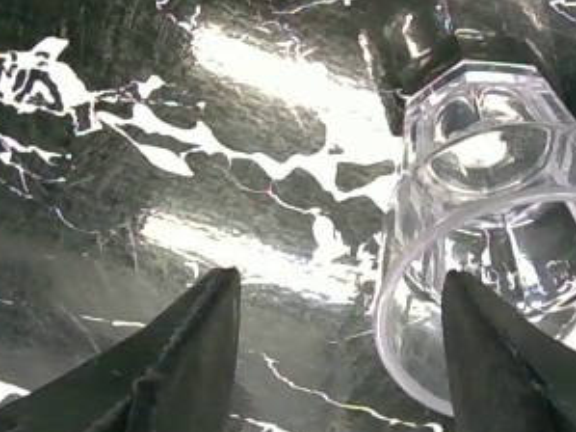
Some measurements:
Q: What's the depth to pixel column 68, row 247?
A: 23.7 cm
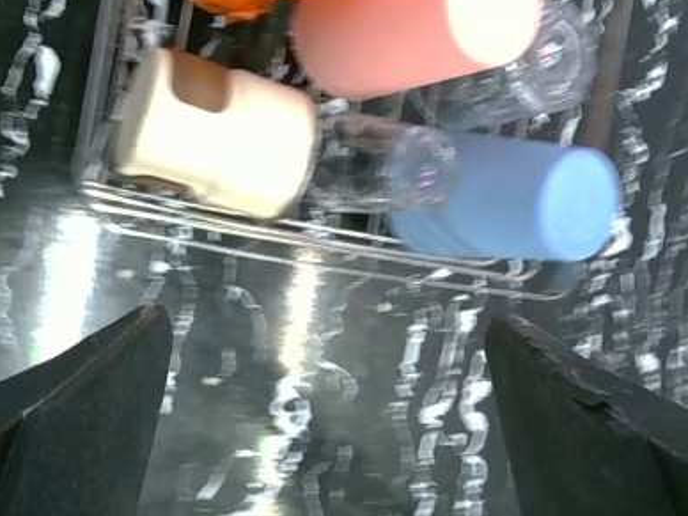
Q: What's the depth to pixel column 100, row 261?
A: 39.8 cm
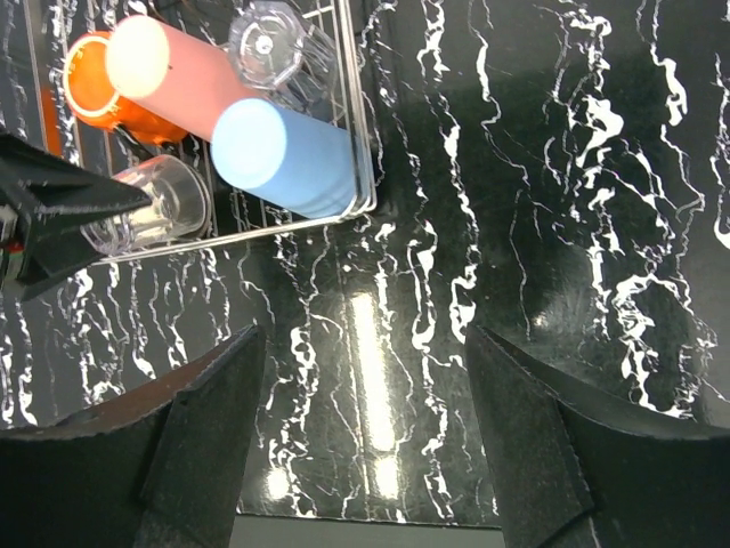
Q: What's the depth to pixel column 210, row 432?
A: 9.9 cm
